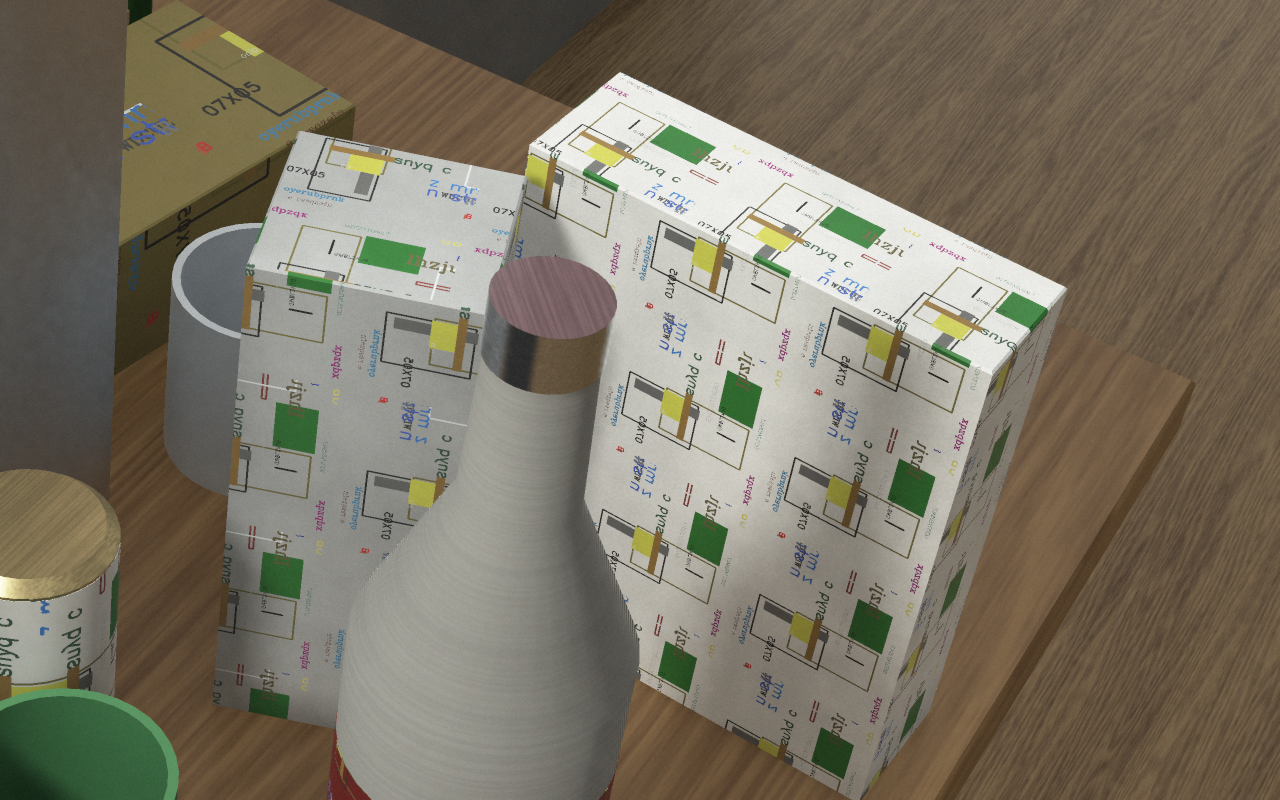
<question>Camera-to-box at pixel <347, 398> range? Answer in a sentence.</question>
<answer>The camera is 32.9 inches from the box at pixel <347, 398>.</answer>
<question>Compute the depth of the point at <997, 233> in camera coordinates. Answer in a sentence.</question>
<answer>I'd estimate 107.8 inches.</answer>
<question>Measure the straight-line distance from the box at pixel <347, 398> to the point at <550, 139>. Tell me briefly.</question>
<answer>About 4.2 inches.</answer>
<question>What's nearer the camera in this picture, the point at <225, 358> or the bottle at pixel <500, 584>? Answer in a sentence.</question>
<answer>The bottle at pixel <500, 584> sits closer.</answer>
